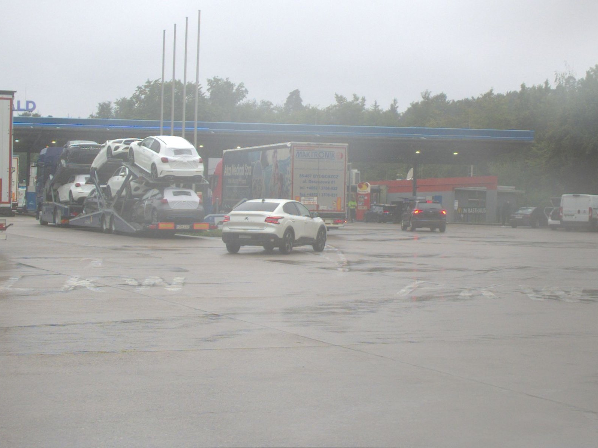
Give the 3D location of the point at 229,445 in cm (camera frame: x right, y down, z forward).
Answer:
(-42, 134, 774)

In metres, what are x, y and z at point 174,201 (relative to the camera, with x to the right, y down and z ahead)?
(-4.40, -0.78, 45.22)

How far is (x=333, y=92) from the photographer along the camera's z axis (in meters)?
54.7

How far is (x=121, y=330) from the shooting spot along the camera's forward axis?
543 inches

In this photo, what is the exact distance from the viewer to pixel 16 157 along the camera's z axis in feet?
104

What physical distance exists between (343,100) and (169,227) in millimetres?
13154

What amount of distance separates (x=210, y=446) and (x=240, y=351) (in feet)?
15.3

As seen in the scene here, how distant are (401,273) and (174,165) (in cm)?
2073

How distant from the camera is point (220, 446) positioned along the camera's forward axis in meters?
7.78

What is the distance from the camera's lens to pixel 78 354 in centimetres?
1159

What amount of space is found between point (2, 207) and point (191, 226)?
14156 mm

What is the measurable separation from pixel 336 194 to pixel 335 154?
1.73 meters

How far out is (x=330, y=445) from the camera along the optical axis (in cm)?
787

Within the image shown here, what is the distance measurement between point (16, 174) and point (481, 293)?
14861 millimetres

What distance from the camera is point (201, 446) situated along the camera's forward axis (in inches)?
304

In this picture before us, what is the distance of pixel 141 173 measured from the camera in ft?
157

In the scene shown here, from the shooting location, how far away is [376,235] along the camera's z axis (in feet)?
181

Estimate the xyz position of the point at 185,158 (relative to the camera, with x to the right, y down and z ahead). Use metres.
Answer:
(-4.02, -2.31, 45.29)
